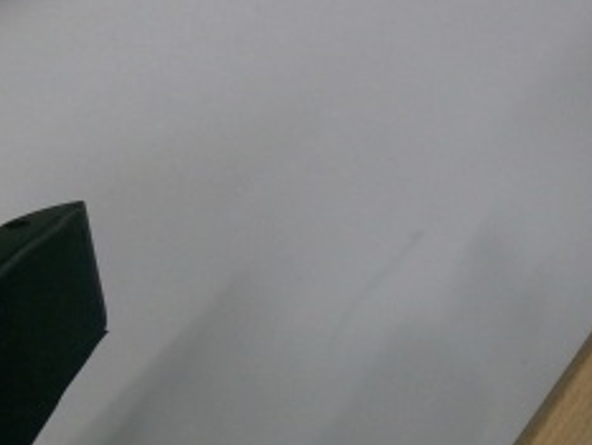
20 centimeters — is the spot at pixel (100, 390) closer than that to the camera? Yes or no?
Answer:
Yes.
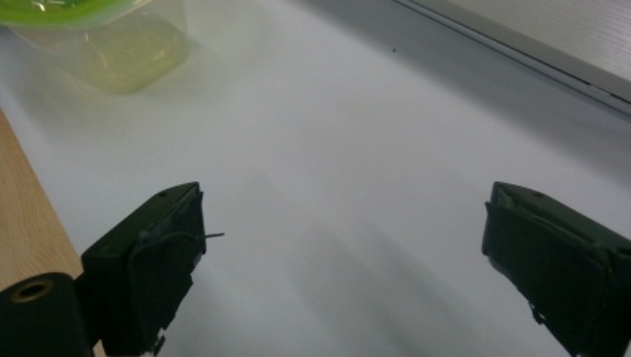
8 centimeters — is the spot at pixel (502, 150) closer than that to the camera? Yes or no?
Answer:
No.
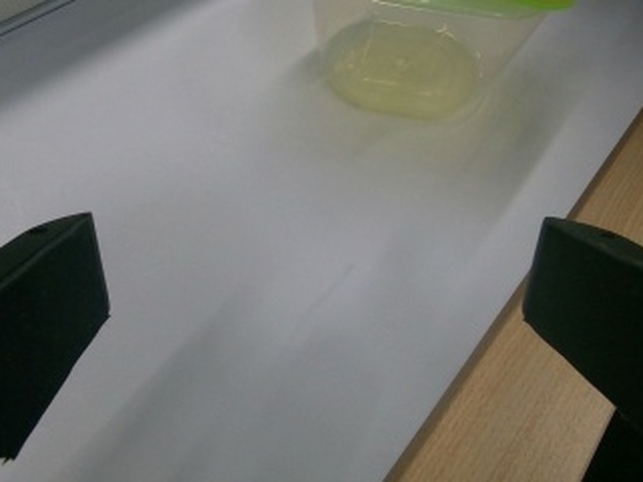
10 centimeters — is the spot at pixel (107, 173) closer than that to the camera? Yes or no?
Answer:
No.
